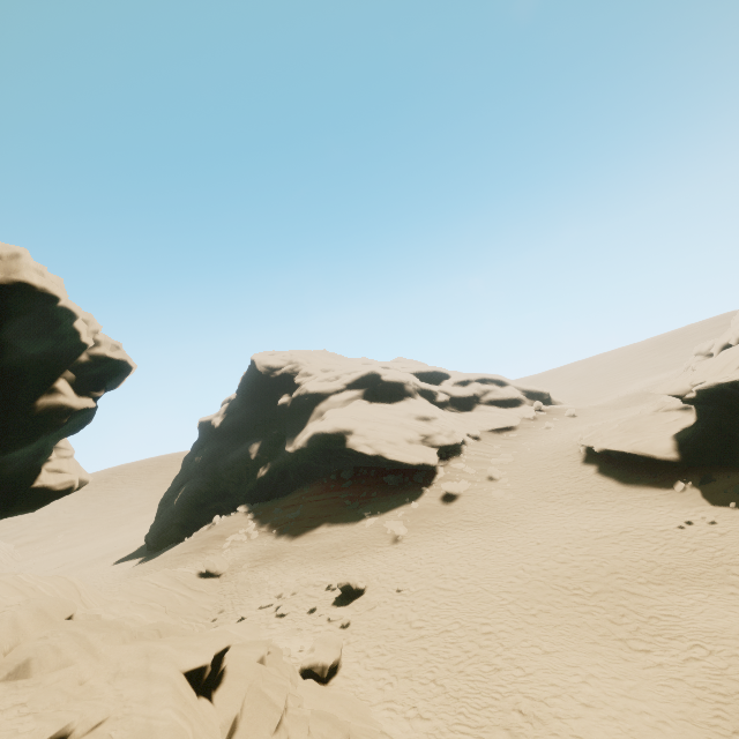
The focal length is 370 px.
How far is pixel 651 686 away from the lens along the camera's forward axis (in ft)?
34.5

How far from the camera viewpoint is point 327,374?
48531 millimetres

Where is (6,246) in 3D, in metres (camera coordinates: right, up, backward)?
(-7.37, 2.50, -7.50)

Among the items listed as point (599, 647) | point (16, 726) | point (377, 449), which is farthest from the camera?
point (377, 449)

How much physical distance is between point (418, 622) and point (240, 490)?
3113 centimetres

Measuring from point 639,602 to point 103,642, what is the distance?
17.0 m

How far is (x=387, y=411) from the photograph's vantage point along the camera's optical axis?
38188 mm

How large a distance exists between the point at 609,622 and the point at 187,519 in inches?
1672

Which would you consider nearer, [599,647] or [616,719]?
[616,719]

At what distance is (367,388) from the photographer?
139ft

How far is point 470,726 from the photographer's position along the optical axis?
395 inches

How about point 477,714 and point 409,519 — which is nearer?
point 477,714

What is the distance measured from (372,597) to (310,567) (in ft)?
23.8

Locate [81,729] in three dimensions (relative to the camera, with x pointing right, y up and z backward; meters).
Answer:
(-4.35, -5.43, -5.58)

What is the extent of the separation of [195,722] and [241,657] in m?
3.16

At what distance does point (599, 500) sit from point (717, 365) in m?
10.5

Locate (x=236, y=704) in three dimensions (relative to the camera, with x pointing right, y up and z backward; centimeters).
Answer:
(-264, -663, -730)

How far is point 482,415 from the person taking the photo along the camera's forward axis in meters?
43.3

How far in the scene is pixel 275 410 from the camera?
156 feet

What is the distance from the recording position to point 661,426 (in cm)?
2408

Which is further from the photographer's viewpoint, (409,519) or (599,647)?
(409,519)

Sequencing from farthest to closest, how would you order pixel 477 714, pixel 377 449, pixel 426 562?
pixel 377 449 > pixel 426 562 > pixel 477 714

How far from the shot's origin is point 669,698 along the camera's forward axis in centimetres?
1009
